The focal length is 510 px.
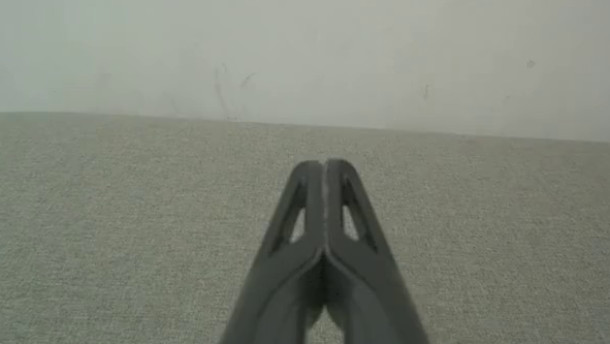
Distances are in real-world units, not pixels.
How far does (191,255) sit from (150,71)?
37.7 cm

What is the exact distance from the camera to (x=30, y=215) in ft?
1.217

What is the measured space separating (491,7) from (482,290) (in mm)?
386

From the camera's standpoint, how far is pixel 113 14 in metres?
0.602

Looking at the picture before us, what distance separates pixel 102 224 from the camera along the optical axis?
360 millimetres

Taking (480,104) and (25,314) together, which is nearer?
(25,314)

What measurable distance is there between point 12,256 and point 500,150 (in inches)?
15.64

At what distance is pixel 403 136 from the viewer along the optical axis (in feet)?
1.632

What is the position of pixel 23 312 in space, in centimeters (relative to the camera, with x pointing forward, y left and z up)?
(29.6, 15.1, -7.5)

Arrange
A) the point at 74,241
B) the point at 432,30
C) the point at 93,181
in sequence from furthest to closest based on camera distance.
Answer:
the point at 432,30
the point at 93,181
the point at 74,241

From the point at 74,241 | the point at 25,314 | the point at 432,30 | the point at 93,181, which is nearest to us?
the point at 25,314

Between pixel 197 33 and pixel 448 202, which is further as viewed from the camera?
pixel 197 33

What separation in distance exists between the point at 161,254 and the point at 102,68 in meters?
0.393

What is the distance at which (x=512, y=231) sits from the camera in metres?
0.359

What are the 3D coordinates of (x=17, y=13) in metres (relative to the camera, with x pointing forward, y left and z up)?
(0.607, 0.343, 0.188)

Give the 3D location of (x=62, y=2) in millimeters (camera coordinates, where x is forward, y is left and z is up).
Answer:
(597, 285, 199)

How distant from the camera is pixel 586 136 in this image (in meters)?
0.656

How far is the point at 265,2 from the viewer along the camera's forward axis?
583mm

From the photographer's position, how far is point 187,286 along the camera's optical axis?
31.0cm

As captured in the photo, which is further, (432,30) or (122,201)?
(432,30)

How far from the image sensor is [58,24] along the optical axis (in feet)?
2.008

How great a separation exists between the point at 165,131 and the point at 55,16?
0.811 ft

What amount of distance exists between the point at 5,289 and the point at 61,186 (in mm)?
112
